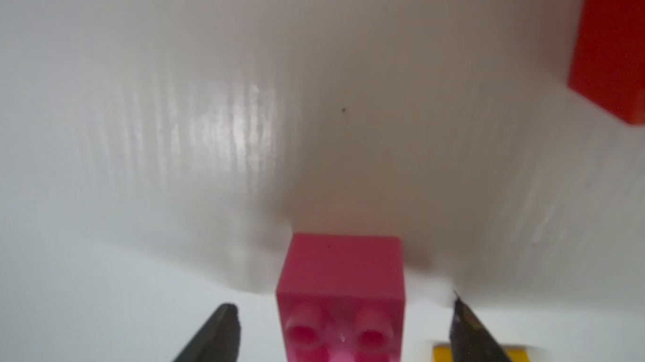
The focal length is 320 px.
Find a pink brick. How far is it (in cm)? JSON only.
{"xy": [342, 275], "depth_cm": 8.4}
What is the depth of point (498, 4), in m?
0.066
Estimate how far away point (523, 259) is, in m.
0.093
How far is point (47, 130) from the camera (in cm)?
7.9
